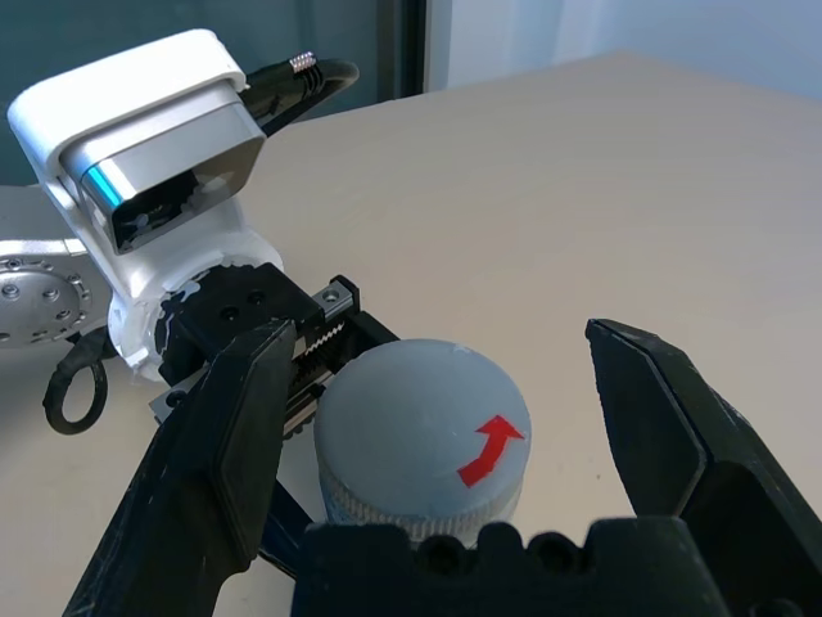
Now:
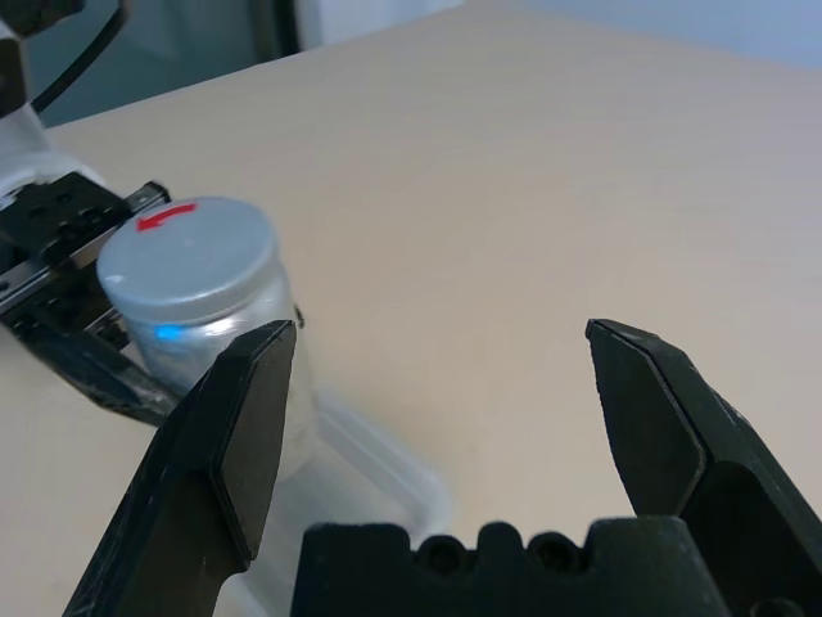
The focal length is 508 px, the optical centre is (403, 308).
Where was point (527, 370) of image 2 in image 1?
hidden
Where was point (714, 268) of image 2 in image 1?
out of view
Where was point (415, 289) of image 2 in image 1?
[549, 375]
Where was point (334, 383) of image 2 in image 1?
hidden
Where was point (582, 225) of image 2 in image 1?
[742, 322]
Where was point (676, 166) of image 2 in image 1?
out of view
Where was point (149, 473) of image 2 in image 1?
on the gripper
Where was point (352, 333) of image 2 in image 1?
hidden
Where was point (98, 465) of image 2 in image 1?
hidden
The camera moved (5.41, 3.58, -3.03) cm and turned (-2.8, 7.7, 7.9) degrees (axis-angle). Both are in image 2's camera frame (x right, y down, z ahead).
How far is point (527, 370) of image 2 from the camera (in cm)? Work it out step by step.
In image 1: hidden, so can't triangulate
Depth ≈ 36.6 cm
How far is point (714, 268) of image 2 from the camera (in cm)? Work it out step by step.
In image 1: out of view, so can't triangulate
Depth ≈ 45.2 cm
